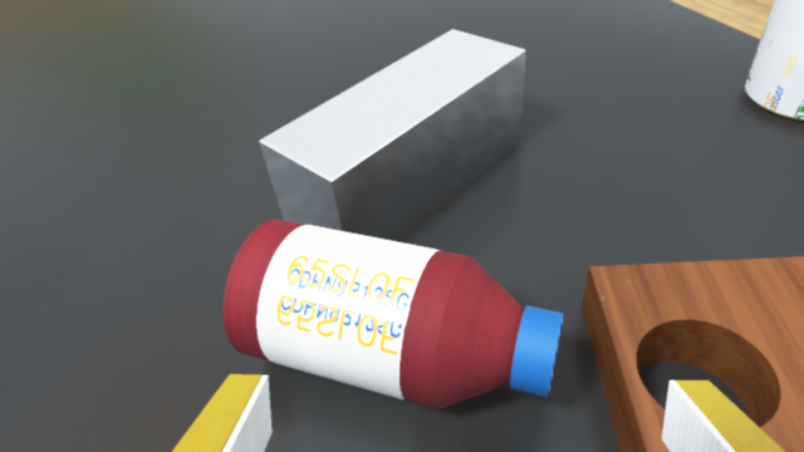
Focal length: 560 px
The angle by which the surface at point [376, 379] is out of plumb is 1°.
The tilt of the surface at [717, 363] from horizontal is 90°.
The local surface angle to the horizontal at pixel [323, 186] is 90°.
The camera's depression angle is 42°.
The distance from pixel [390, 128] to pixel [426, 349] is 11.3 centimeters.
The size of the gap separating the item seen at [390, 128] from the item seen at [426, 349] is 0.7 centimeters.
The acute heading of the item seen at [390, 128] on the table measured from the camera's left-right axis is 47°.
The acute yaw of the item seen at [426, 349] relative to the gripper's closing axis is 19°.
